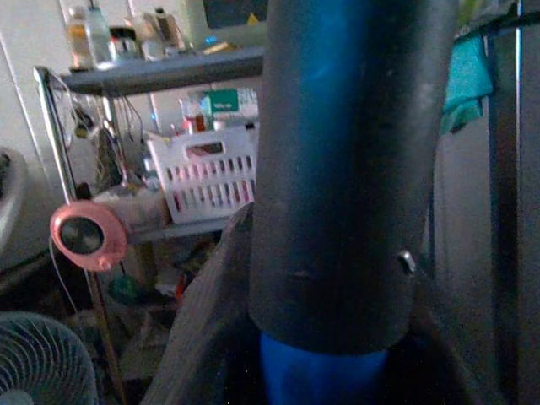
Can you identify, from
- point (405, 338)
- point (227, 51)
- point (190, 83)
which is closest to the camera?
point (405, 338)

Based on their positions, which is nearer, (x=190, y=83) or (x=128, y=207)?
(x=128, y=207)

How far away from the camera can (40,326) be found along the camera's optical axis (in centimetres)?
52.8

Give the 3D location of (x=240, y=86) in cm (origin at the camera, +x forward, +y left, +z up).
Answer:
(104.9, 9.8, 34.7)

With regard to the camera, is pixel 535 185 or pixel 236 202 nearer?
pixel 535 185

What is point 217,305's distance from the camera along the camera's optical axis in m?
0.06

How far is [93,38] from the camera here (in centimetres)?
78.6

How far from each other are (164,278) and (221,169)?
357 mm

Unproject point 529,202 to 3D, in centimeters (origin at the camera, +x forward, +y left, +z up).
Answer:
(56.7, -43.2, -0.6)

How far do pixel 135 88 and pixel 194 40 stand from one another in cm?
24.8

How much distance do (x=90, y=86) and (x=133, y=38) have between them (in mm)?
157

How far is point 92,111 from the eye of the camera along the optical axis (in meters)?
0.99

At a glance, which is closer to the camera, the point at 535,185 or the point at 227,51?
the point at 535,185

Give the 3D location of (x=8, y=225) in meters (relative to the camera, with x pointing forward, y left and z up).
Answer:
(0.882, 0.691, -0.072)

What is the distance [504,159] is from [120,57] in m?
0.80

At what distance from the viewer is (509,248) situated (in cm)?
58.6

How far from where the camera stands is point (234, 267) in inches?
2.52

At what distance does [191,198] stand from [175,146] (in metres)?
0.12

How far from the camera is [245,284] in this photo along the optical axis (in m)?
0.06

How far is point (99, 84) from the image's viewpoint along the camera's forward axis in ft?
2.66

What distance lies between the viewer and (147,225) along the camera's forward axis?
31.49 inches

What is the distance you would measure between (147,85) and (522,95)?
0.83m

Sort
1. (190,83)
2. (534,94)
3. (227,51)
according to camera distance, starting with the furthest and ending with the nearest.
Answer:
(190,83), (227,51), (534,94)
